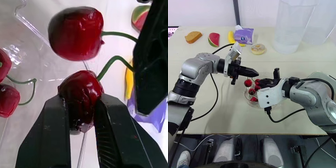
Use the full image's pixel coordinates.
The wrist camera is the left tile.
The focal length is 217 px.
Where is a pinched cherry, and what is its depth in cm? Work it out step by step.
Location: (80, 93)
Edge pixels: (74, 73), (92, 125)
Size in pixels = √((92 − 74)² + (125 − 73)²) = 55 px
Actual size ≈ 2.4 cm
Depth = focal length × actual size ÷ size in pixels = 217 × 2.4 ÷ 55 = 9.5 cm
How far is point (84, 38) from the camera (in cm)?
10.4
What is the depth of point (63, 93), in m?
0.097
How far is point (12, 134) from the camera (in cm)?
21.0
